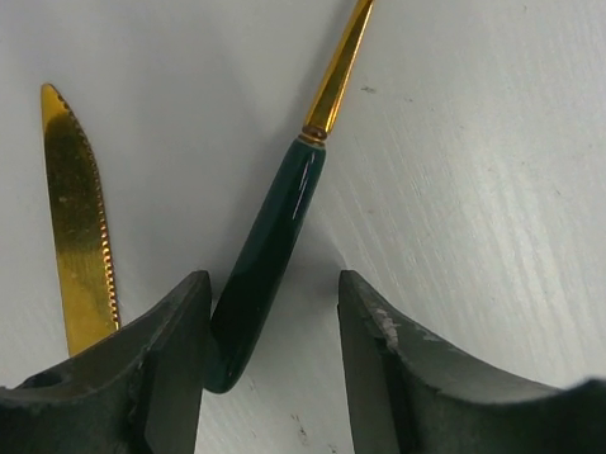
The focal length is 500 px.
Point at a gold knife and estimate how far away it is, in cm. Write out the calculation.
Pixel: (74, 180)
Endpoints: (53, 220), (104, 214)
Size in pixels = sqrt((104 - 53)^2 + (220 - 214)^2) = 51 px
True size: about 1.5 cm
Depth = focal length * true size / size in pixels = 500 * 1.5 / 51 = 14.7 cm
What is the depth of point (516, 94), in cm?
12.9
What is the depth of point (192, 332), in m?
0.109
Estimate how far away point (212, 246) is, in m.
0.142
